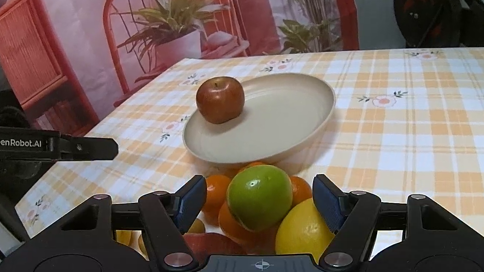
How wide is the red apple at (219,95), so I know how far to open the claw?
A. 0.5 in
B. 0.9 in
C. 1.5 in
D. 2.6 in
D

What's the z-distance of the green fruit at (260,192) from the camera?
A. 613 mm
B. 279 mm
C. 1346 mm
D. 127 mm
D

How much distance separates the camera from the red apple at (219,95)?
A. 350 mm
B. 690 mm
A

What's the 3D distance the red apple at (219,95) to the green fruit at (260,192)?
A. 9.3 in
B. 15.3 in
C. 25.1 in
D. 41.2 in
A

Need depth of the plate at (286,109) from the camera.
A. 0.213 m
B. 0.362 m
B

